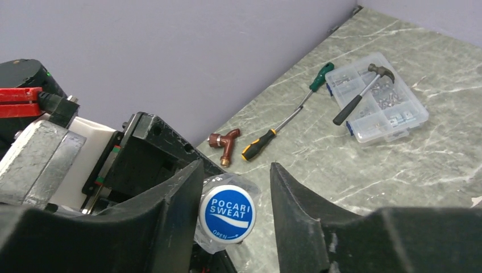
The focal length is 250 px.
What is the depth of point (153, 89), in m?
0.565
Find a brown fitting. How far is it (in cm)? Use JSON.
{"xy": [218, 140], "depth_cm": 65.3}
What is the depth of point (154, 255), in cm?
7.3
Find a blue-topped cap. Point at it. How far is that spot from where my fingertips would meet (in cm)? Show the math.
Where the fingertips would meet: at (235, 166), depth ≈ 14.9 cm
Blue-topped cap: at (226, 209), depth ≈ 12.9 cm
Ahead = object depth − fingertip depth = 12.9 − 14.9 = -2.0 cm
Right of the fingertips ≈ -0.4 cm
Down from the fingertips ≈ 2.0 cm
Total distance = √(ahead² + right² + down²) = √((-2.0)² + (-0.4)² + 2.0²) = 2.9 cm
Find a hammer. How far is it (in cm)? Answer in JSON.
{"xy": [382, 71], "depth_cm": 52.5}
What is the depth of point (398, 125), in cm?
47.9
